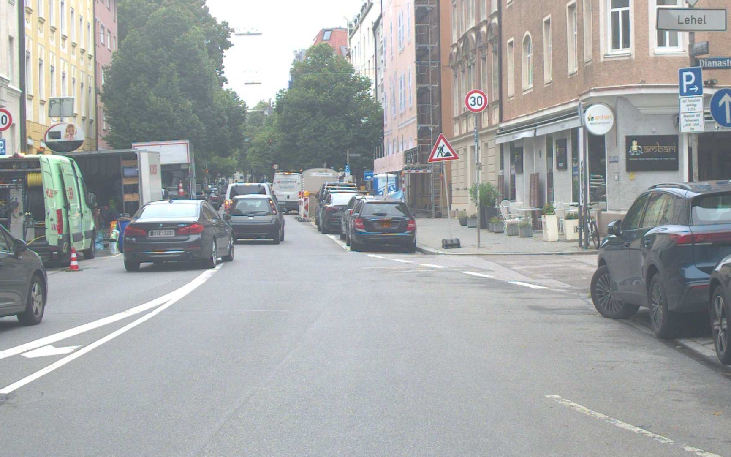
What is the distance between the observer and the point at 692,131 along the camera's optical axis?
1460 inches

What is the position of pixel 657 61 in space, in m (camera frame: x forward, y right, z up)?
(36.55, 7.39, 4.19)

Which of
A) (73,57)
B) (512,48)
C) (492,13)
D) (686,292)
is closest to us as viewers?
(686,292)

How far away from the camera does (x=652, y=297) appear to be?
16.2 m

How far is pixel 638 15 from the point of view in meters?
41.0

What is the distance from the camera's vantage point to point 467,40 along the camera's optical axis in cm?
6863

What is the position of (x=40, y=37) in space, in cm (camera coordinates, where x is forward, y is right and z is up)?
(6333, -1423, 830)

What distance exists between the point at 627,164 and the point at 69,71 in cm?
4087

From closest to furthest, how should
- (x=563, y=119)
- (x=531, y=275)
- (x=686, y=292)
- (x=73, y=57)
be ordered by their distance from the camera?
(x=686, y=292) < (x=531, y=275) < (x=563, y=119) < (x=73, y=57)

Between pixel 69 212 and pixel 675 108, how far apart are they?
1548 cm

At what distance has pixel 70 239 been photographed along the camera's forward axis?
3238 centimetres

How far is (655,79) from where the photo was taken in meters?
36.5

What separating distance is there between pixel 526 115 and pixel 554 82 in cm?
526

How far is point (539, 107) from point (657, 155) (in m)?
13.6

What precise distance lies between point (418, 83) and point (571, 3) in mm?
34185

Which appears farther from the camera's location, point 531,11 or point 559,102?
point 531,11

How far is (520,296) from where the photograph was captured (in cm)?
2203

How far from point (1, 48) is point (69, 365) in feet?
132

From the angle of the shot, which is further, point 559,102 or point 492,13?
point 492,13

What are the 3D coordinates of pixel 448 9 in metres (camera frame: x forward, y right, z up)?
(75.43, 4.33, 11.37)

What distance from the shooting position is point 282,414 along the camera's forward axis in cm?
1008

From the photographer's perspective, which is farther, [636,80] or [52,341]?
[636,80]

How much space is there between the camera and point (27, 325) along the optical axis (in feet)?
55.5
